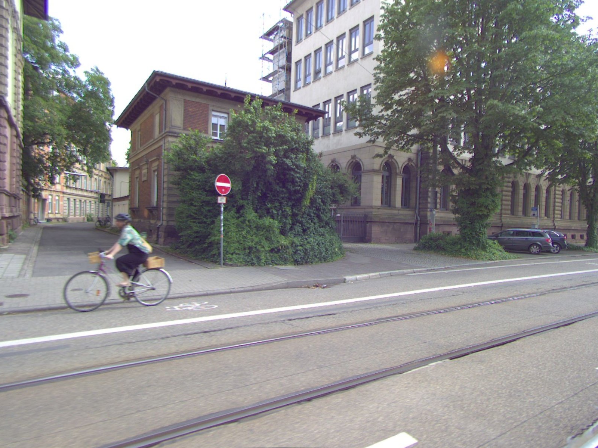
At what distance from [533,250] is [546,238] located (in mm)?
1016

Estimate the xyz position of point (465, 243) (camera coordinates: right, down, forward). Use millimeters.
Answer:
(8453, 945, 18990)

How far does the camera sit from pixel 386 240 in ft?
80.8

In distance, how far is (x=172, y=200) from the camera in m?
16.7

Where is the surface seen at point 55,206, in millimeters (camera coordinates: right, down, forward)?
(-30569, -2144, 45154)

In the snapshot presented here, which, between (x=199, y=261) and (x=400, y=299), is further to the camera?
(x=199, y=261)

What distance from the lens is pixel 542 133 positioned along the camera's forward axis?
17.4 meters

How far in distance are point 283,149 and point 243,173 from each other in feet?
5.41

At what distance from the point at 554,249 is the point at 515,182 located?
10.3m

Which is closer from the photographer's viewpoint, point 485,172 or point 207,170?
point 207,170

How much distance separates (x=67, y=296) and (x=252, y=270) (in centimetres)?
472

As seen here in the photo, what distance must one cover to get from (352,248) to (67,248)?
12.4m

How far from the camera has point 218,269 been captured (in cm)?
1066

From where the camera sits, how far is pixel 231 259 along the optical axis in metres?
11.5

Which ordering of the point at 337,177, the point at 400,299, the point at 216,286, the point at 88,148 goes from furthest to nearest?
the point at 88,148
the point at 337,177
the point at 216,286
the point at 400,299

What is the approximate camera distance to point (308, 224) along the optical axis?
45.2ft

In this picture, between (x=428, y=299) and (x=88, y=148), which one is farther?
(x=88, y=148)

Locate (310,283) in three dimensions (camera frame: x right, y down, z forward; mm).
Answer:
(303, 1545, 10018)

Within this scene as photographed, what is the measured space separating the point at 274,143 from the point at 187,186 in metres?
3.62

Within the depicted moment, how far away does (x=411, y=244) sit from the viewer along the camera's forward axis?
21270 mm

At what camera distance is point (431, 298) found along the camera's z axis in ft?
24.8

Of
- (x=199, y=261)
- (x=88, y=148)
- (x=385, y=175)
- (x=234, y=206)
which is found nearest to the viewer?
(x=199, y=261)

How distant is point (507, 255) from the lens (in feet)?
63.9
